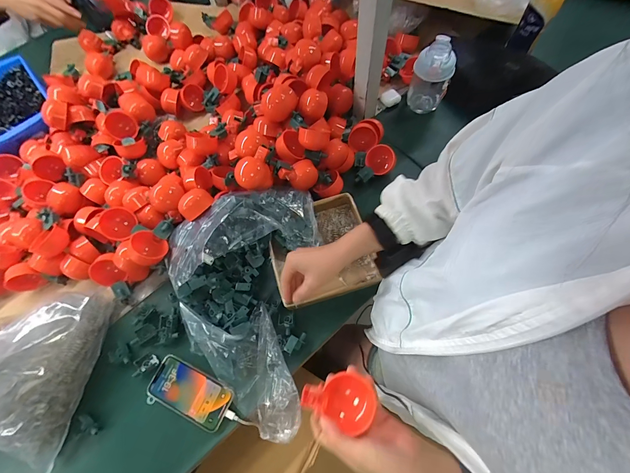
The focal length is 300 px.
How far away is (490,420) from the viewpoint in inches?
8.93

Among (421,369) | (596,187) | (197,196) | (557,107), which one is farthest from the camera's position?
(197,196)

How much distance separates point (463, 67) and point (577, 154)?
0.603 meters

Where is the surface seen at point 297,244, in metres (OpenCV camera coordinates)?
(-0.034, 0.016, 0.559)

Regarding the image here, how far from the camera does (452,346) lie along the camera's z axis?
11.06 inches

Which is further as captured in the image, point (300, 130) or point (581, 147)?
point (300, 130)

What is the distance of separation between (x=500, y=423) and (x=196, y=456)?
1.609 feet

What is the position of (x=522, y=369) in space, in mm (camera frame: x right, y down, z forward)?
(150, 96, 213)

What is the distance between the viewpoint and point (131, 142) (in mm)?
657

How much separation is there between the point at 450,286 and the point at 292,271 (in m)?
0.240

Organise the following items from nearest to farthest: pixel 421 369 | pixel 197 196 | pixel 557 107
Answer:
pixel 557 107 → pixel 421 369 → pixel 197 196

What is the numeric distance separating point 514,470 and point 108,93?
0.949 metres

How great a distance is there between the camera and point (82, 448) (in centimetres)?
51.1

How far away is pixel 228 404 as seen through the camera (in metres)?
0.509

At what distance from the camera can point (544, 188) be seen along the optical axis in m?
0.204

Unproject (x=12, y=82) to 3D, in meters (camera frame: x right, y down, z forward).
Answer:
(-0.767, -0.391, 0.749)

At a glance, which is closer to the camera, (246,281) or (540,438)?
(540,438)

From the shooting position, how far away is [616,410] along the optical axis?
0.165 m

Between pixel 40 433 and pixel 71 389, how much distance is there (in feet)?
0.220

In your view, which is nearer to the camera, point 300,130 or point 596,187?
point 596,187

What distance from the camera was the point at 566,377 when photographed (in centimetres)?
18.7

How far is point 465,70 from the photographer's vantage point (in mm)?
677

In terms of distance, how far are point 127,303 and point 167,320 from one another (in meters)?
0.100
